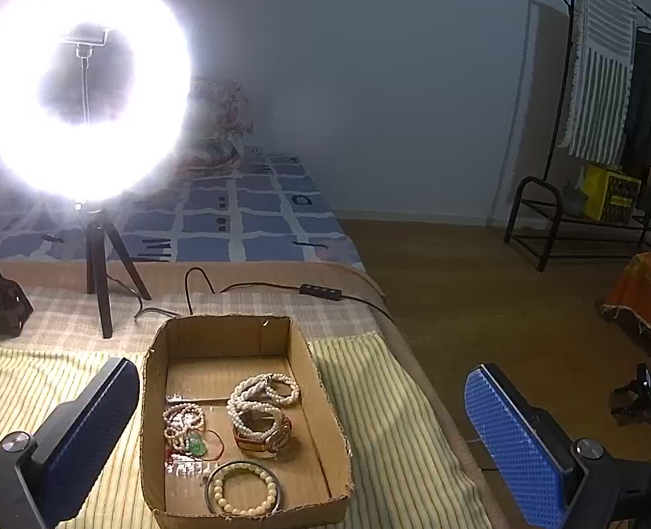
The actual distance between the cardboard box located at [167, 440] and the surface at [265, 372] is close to 0.153 m.
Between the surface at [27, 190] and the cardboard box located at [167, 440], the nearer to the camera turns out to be the cardboard box located at [167, 440].
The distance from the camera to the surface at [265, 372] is 0.472 m.
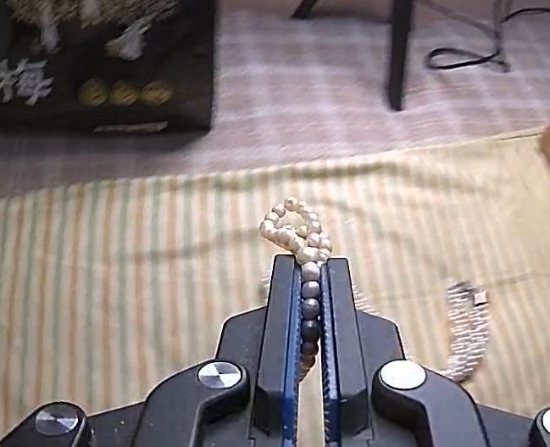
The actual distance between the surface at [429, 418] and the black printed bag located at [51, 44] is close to 0.291 m.
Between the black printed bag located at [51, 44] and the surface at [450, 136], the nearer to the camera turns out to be the black printed bag located at [51, 44].
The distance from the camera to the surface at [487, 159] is 0.360 m.
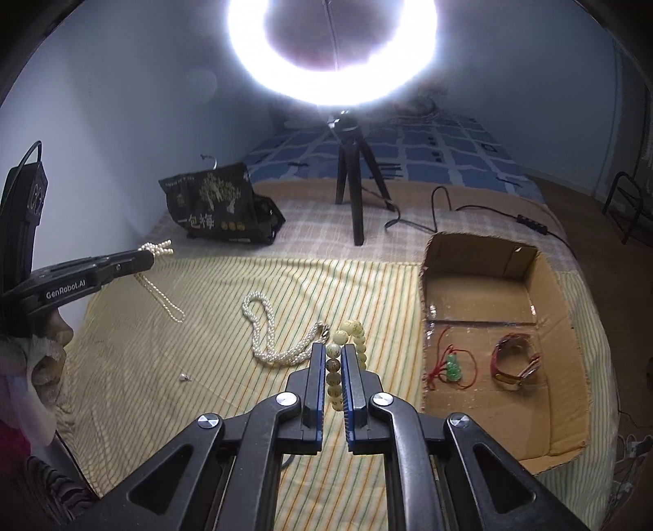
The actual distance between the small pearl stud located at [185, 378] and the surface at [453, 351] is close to 0.321 m.
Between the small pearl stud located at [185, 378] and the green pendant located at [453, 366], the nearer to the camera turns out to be the green pendant.
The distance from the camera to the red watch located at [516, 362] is 0.211 m.
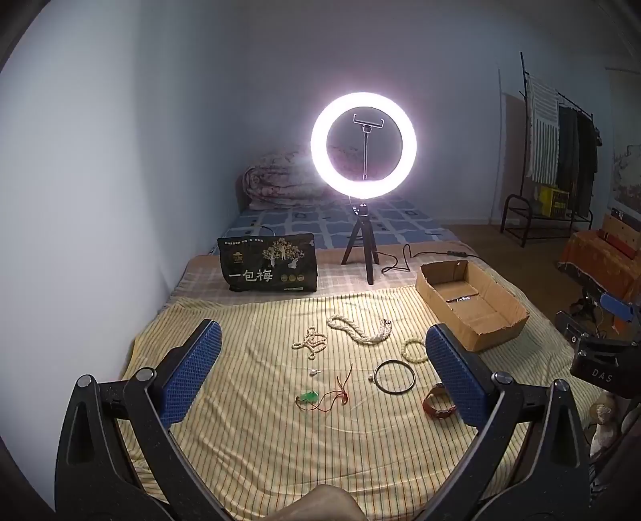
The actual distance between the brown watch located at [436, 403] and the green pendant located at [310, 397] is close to 0.199 m.
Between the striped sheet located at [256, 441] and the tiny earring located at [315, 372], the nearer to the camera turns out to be the striped sheet.
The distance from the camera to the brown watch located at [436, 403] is 0.302 m.
